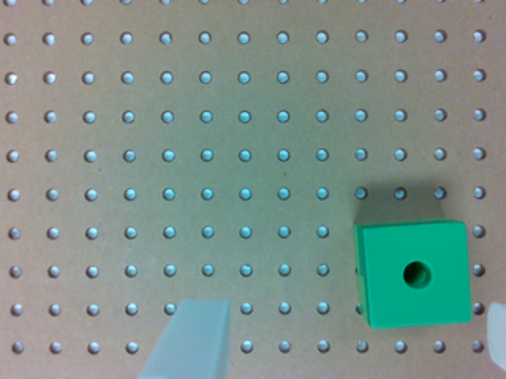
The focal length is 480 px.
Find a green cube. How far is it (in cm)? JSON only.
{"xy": [400, 292], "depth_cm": 29.1}
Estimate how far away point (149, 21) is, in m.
0.315
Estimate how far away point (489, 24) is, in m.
0.315
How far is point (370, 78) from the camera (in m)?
0.313
